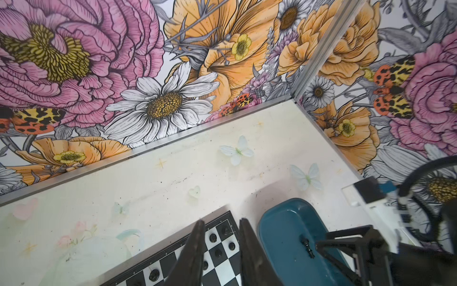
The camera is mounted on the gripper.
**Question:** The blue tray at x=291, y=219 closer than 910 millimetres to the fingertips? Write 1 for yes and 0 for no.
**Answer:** 1

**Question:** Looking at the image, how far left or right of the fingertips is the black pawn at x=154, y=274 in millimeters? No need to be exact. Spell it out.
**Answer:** left by one hundred forty-seven millimetres

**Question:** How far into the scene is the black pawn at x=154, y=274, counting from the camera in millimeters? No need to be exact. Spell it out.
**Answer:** three hundred fifty-two millimetres

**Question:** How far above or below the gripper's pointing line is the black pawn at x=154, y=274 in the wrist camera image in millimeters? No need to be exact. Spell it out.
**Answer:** down by three hundred twenty-one millimetres

